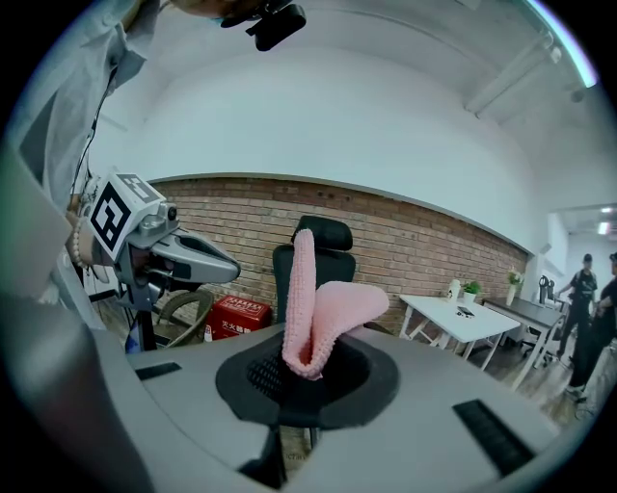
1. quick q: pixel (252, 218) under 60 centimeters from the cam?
no
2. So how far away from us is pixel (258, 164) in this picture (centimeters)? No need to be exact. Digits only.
88
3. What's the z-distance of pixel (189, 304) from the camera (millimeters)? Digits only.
1070
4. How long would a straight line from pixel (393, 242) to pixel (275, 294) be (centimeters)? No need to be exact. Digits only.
98
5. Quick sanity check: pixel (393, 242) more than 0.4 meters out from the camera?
yes
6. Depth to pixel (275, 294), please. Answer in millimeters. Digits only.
1045
